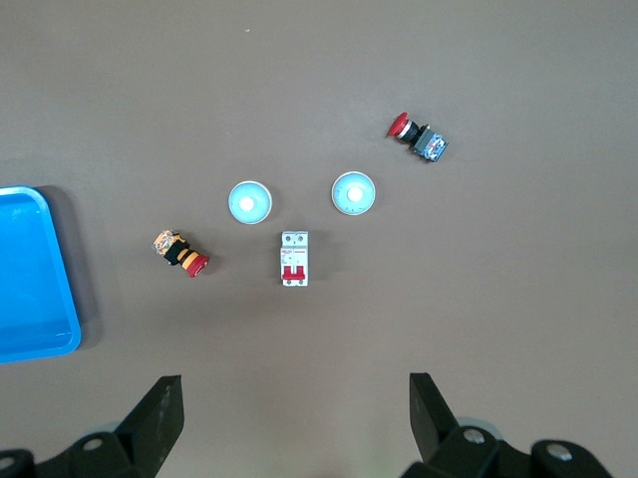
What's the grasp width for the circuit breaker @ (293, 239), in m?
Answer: roughly 0.036 m
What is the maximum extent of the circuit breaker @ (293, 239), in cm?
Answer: roughly 7.7 cm
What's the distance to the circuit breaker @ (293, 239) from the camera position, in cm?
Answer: roughly 54.8 cm
